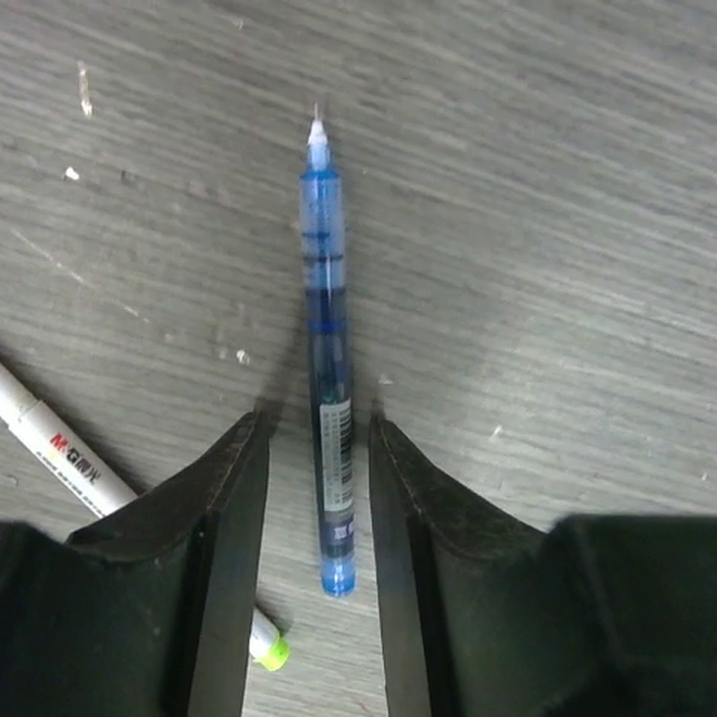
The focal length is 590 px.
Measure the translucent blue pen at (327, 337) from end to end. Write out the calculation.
True size ≈ 12.3 cm
Opposite edges: (315, 106), (342, 593)
Apparent size = √((342 - 315)² + (593 - 106)²) = 488 px
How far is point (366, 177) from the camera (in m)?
0.13
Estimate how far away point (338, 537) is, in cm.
15.3
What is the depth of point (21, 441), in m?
0.15
